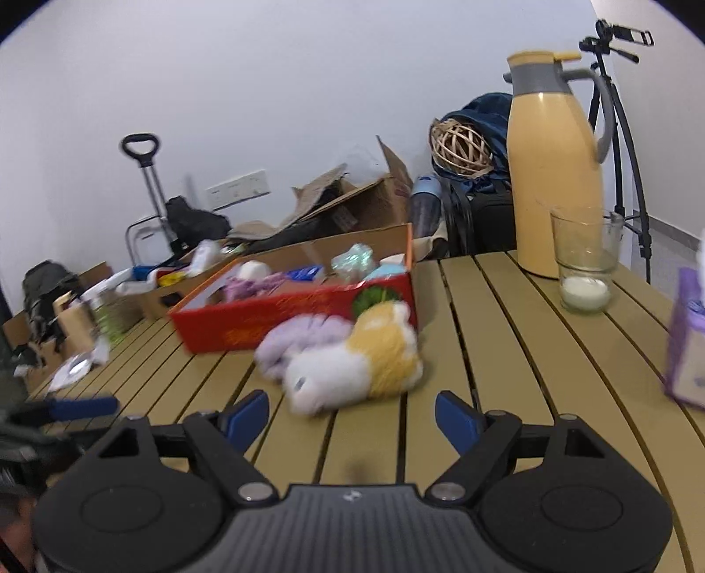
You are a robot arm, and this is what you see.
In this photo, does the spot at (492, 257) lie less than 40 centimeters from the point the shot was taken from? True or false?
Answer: False.
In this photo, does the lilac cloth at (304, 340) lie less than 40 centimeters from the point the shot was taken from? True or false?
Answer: True.
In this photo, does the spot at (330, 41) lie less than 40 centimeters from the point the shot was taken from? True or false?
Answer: False.
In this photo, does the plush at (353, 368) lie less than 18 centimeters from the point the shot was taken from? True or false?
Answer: False.
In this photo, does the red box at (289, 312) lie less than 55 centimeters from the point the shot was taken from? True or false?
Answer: True.
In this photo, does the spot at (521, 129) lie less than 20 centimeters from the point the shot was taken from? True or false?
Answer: False.
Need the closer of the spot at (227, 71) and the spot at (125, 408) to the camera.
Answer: The spot at (125, 408).
